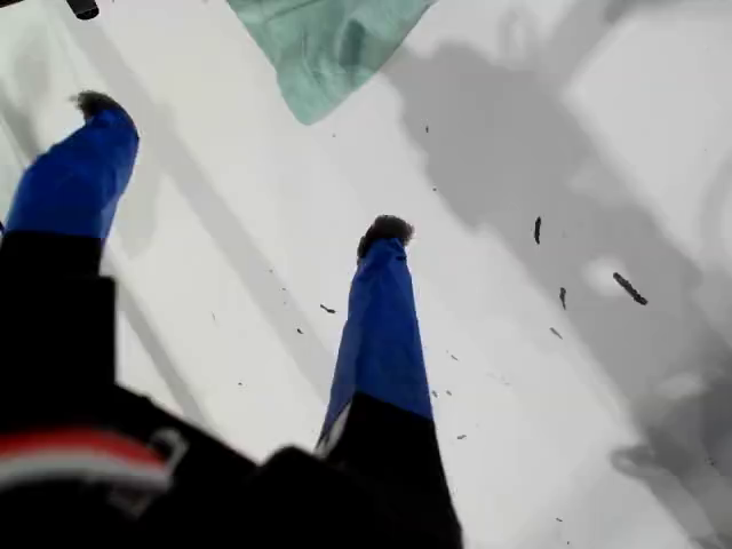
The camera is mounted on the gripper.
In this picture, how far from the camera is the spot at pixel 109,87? 383 mm
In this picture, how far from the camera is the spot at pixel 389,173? 265 mm
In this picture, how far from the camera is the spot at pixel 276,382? 367 mm
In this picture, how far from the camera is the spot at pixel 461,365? 277 mm
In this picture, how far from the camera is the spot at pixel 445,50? 232 mm
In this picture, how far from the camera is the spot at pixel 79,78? 402 mm
